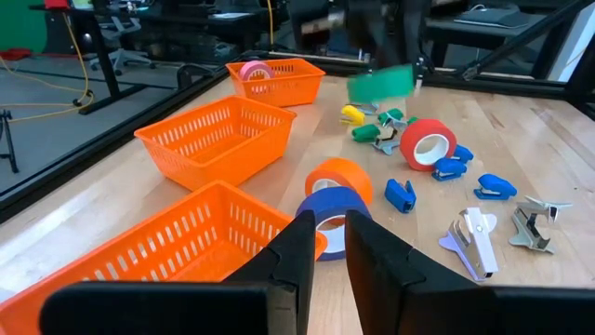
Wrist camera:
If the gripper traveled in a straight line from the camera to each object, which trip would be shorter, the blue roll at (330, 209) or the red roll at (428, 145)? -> the blue roll
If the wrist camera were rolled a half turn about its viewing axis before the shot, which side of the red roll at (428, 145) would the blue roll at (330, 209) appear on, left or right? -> right
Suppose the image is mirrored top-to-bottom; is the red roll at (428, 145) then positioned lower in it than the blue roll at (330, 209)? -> yes
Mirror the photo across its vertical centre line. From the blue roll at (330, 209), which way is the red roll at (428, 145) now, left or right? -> left
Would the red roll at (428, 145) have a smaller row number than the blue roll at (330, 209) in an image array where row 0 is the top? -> yes
